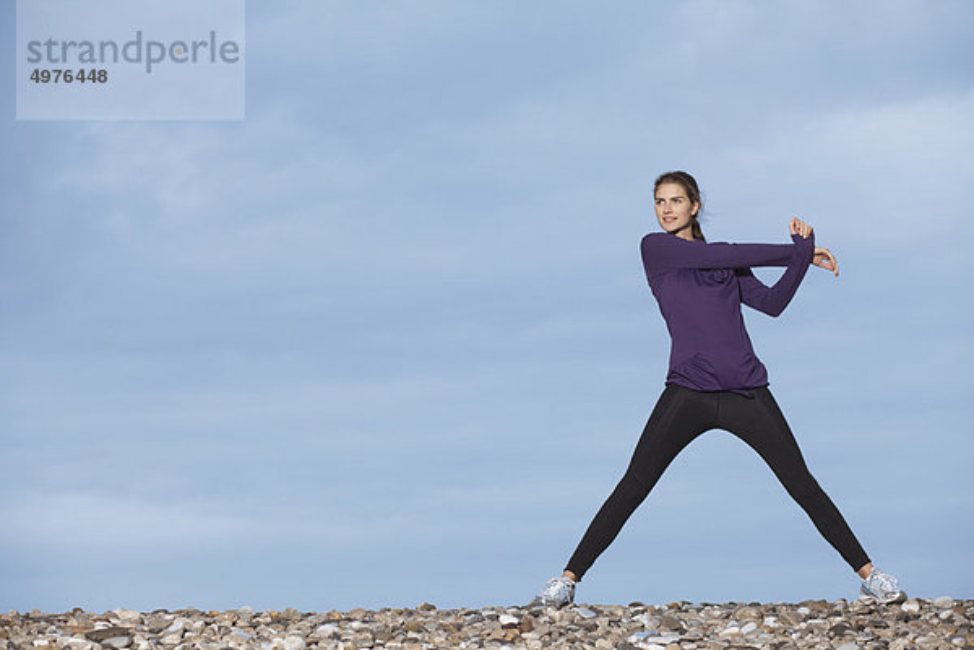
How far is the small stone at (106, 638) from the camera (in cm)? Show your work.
Edges: (85, 637), (132, 637)
Physical size ~ 24.4 cm
Apparent size = 132 - 85 = 47 px
Focal length ~ 1210 px
Depth = focal length * physical size / apparent size = 1210 * 24.4 / 47 = 628.2 cm
